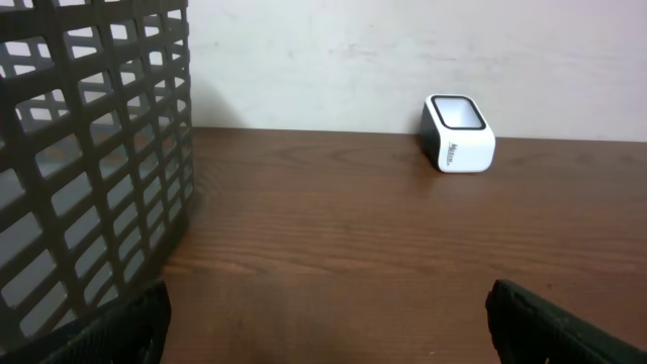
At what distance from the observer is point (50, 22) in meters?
0.14

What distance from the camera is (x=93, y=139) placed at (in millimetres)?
191

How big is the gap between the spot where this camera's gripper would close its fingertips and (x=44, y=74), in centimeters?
15.9

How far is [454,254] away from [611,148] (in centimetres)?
51.5

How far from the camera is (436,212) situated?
0.42 meters

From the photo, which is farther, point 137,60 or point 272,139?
point 272,139

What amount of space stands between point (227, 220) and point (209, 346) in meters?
0.15

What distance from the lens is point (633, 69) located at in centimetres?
58.0

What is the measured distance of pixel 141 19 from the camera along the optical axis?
8.48 inches

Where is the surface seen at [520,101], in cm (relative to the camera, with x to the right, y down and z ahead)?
(35.9, -15.0, 60.2)

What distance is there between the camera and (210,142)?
1.803 ft

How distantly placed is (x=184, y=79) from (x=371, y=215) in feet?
0.83

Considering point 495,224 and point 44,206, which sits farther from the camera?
point 495,224

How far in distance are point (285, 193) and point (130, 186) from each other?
21.6 centimetres

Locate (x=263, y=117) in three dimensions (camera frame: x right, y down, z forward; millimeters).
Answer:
(-113, -117, 592)

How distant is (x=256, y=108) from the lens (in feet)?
1.91

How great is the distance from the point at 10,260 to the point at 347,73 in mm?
501

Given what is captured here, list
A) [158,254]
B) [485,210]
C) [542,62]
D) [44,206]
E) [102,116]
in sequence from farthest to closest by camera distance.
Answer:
[542,62] > [485,210] > [158,254] > [102,116] > [44,206]

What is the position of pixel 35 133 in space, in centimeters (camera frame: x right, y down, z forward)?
(-13.0, -2.2, 14.5)

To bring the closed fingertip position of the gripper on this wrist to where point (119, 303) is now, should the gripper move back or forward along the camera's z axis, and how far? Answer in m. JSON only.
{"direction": "back", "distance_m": 0.018}

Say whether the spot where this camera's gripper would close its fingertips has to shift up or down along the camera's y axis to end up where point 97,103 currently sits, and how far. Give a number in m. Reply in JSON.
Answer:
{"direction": "up", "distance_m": 0.078}

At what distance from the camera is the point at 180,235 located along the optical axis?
347 millimetres

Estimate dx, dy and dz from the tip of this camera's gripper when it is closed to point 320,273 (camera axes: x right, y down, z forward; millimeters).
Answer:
(-4, 55, 226)

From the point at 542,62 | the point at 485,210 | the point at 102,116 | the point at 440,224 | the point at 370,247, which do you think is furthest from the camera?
the point at 542,62

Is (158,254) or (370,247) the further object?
(370,247)

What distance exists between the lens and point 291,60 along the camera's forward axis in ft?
1.78

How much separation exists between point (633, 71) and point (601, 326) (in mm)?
535
